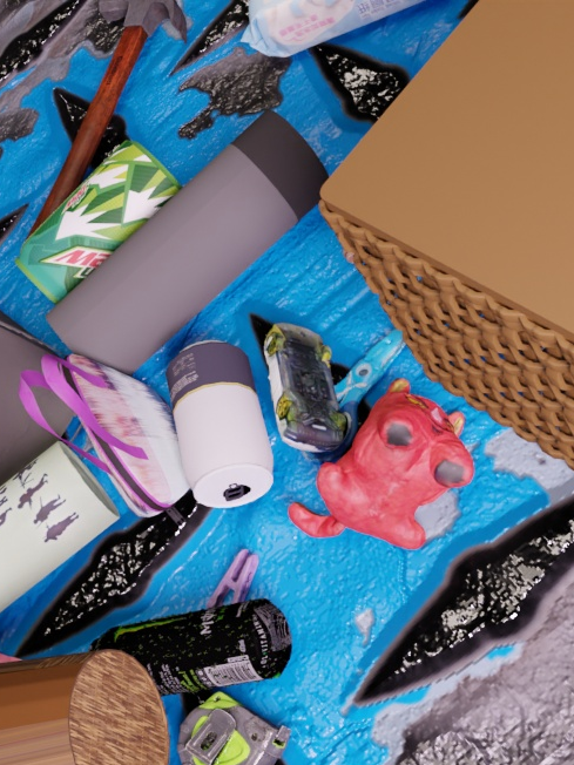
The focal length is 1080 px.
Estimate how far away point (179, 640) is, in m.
0.700
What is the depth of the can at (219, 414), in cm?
78.6
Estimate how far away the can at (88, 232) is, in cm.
91.8
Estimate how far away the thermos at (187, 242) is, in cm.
86.3
